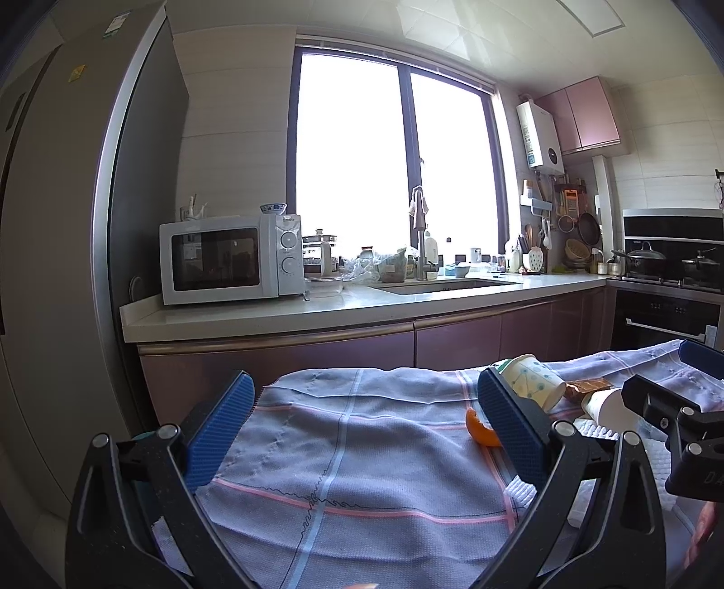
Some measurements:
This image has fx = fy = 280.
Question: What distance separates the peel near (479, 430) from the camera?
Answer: about 0.25 meters

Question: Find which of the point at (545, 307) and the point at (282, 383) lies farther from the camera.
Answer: the point at (545, 307)

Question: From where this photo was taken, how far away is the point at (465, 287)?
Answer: about 1.31 meters

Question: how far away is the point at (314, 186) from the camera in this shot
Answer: about 1.31 meters

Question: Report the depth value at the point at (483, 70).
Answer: about 1.43 meters

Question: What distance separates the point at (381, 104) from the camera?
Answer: about 1.37 meters

